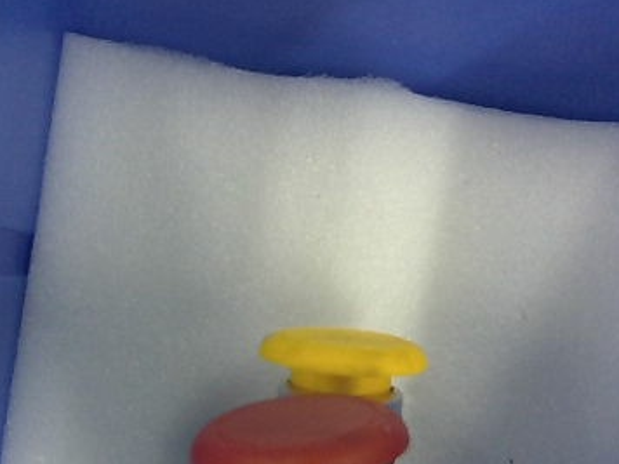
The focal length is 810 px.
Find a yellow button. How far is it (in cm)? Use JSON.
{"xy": [345, 353], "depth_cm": 17.4}
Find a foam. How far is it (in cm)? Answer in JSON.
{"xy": [491, 266], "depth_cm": 21.2}
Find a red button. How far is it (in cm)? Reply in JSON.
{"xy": [299, 440], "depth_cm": 14.6}
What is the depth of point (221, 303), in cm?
21.3
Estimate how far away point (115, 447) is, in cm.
21.3
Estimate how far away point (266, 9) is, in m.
0.20
